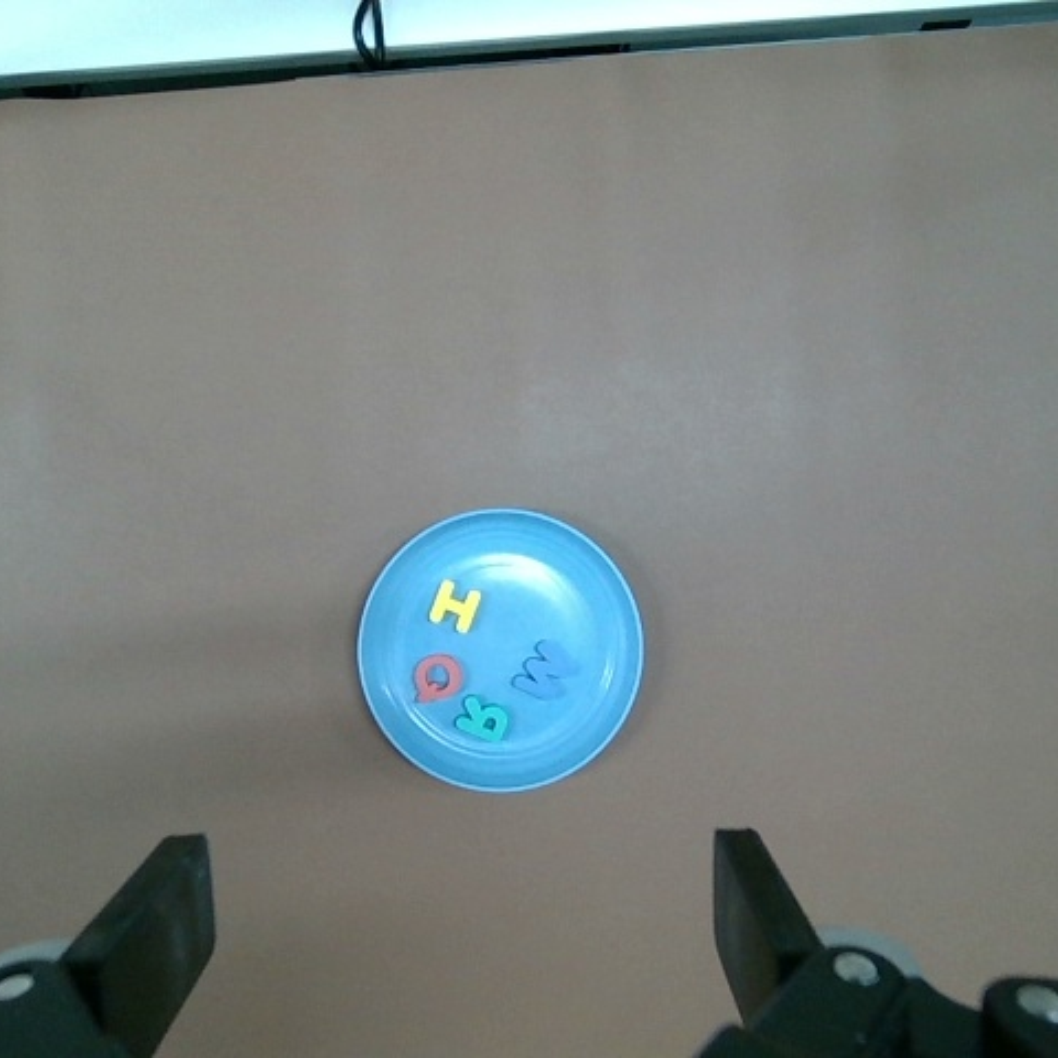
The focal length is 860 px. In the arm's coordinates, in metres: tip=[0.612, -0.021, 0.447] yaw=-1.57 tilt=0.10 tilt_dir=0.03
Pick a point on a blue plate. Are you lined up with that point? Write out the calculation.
Blue plate: pixel (499, 627)
Spot straight below the gripper: (502, 608)
Gap right in the image: about -0.002 m
Gap up in the image: about -0.013 m
Image right, in the arm's axes = (cos(yaw), sin(yaw)) = (cos(-1.57), sin(-1.57)) = (0.001, -1.000)
Image up, in the arm's axes = (-sin(yaw), cos(yaw)) = (1.000, 0.001)
Move = gap right * image right + gap up * image up = -0.002 * (0.001, -1.000) + (-0.013) * (1.000, 0.001) = (-0.013, 0.002) m
New position = tip + move = (0.612, -0.021) + (-0.013, 0.002) = (0.599, -0.019) m
Distance to move = sqrt((-0.013)^2 + 0.002^2) = 0.013 m
Lined up (within 0.02 m)? 0.013 < 0.02, so yes
